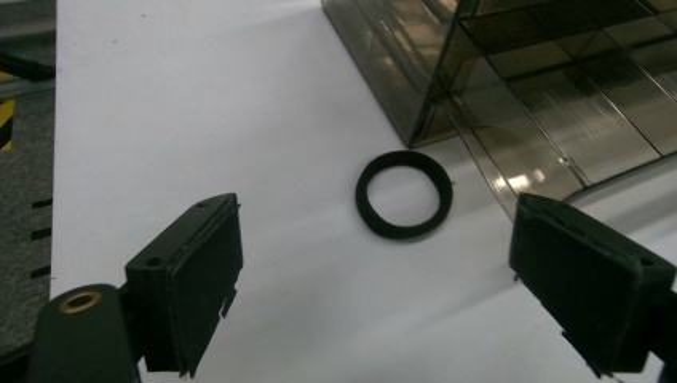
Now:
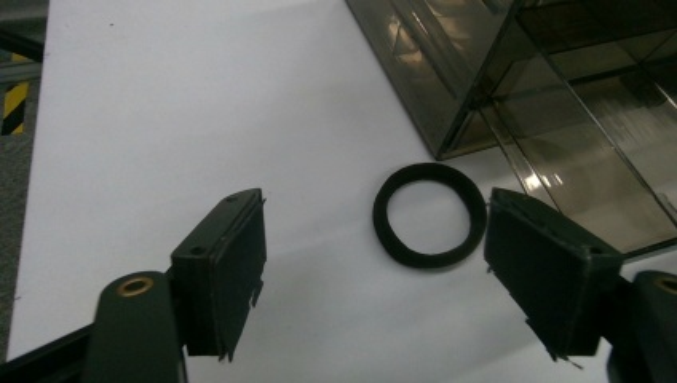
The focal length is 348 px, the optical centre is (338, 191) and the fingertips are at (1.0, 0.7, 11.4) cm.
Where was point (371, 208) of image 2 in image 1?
[353, 191]
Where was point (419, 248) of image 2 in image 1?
[396, 221]
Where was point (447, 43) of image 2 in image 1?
[412, 48]
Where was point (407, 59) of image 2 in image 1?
[380, 63]
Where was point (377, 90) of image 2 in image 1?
[356, 90]
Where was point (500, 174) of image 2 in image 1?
[465, 159]
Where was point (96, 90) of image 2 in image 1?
[105, 100]
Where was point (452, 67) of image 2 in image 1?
[417, 68]
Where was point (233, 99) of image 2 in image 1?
[228, 104]
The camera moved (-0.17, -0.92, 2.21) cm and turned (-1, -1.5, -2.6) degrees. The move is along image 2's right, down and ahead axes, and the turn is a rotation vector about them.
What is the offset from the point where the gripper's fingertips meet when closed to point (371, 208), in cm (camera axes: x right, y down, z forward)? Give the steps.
Match in image 1: (353, 191)
Lens distortion: small
With the camera's turn undone = (353, 191) rotated by (1, 1.5, 2.6) degrees = (362, 186)
Disparity in y = 186 − 208 = -22 px
Pixels from centre = 186 − 191 = -5 px
Depth = (focal length × move down − pixels from centre × move ahead) ÷ disparity = (348 × (-0.92) − (-5) × 2.21) ÷ (-22) = (-320.16 − (-11.05)) ÷ (-22) = -309.11 ÷ (-22) = 14.1 cm
Right of the camera = (x − centre x) × depth ÷ focal length = (371 − 338) × 14.1 ÷ 348 = 1.3 cm
Down from the camera = (y − centre y) × depth ÷ focal length = (208 − 191) × 14.1 ÷ 348 = 0.7 cm
Offset = (right, down, depth) − fingertips = (1.3, 0.7, 14.1) − (1.0, 0.7, 11.4) = (0.3, 0.0, 2.7) cm
Would closing now pinch that exact spot? no
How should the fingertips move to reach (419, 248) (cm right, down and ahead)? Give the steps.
Match in image 1: (396, 221)
Lens distortion: small
With the camera's turn undone = (396, 221) rotated by (1, 1.5, 2.6) degrees = (404, 218)
Disparity in y = 218 − 248 = -30 px
Pixels from centre = 218 − 191 = 27 px
Depth = (focal length × move down − pixels from centre × move ahead) ÷ disparity = (348 × (-0.92) − 27 × 2.21) ÷ (-30) = (-320.16 − 59.67) ÷ (-30) = -379.83 ÷ (-30) = 12.7 cm
Right of the camera = (x − centre x) × depth ÷ focal length = (419 − 338) × 12.7 ÷ 348 = 3.0 cm
Down from the camera = (y − centre y) × depth ÷ focal length = (248 − 191) × 12.7 ÷ 348 = 2.1 cm
Offset = (right, down, depth) − fingertips = (3.0, 2.1, 12.7) − (1.0, 0.7, 11.4) = (2.0, 1.4, 1.3) cm
Would closing now pinch that exact spot? maybe
